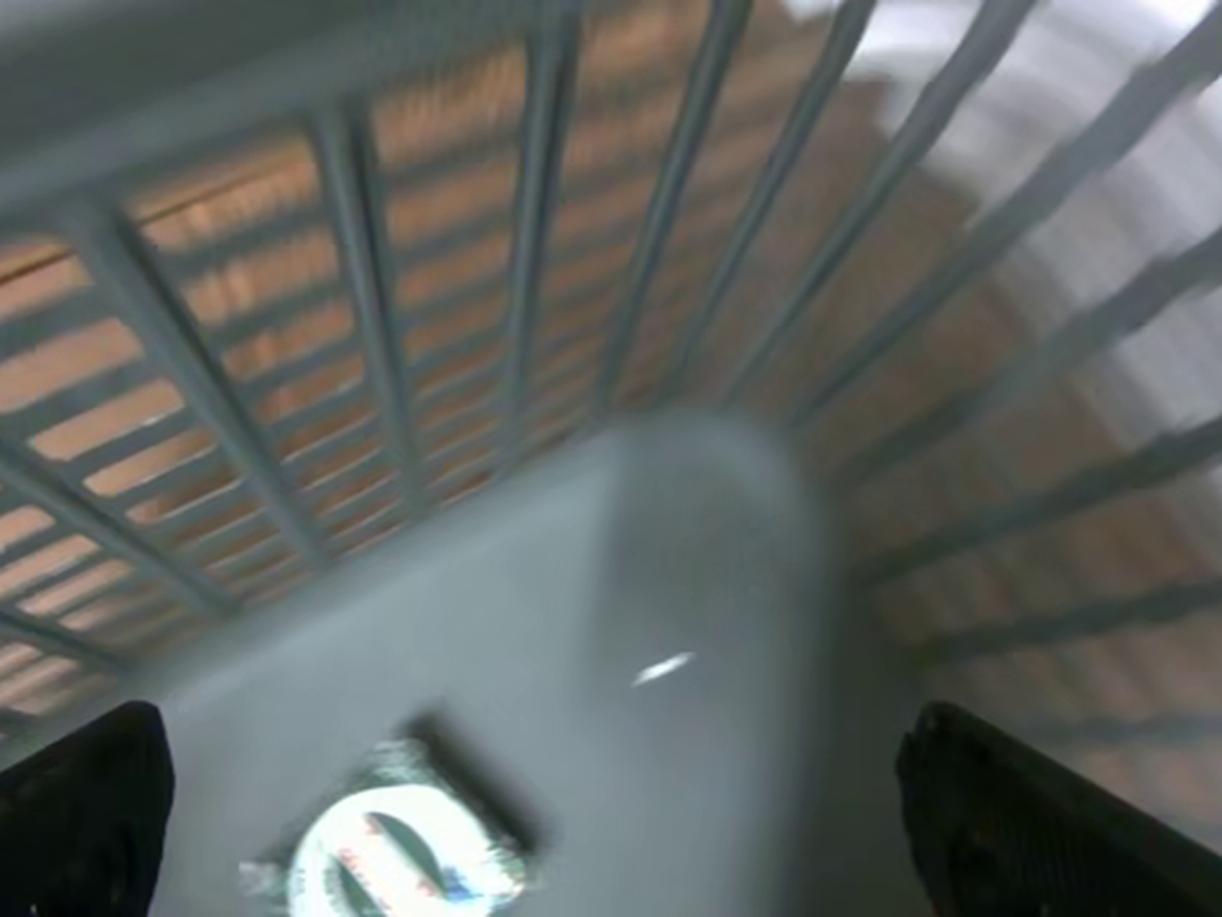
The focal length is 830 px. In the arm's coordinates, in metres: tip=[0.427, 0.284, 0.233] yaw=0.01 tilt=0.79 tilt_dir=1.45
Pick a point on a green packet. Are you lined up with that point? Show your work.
Green packet: pixel (403, 852)
Where the gripper would land if it went straight down: (450, 741)
Gap right in the image ≈ -0.014 m
Gap up in the image ≈ -0.036 m
Image right, in the arm's axes = (cos(yaw), sin(yaw)) = (cos(0.01), sin(0.01)) = (1.000, 0.010)
Image up, in the arm's axes = (-sin(yaw), cos(yaw)) = (-0.010, 1.000)
Move = gap right * image right + gap up * image up = -0.014 * (1.000, 0.010) + (-0.036) * (-0.010, 1.000) = (-0.014, -0.036) m
Target = tip + move = (0.427, 0.284) + (-0.014, -0.036) = (0.413, 0.248) m
Distance to move = sqrt((-0.014)^2 + (-0.036)^2) = 0.039 m
Lined up (within 0.02 m)? 0.039 >= 0.02, so no
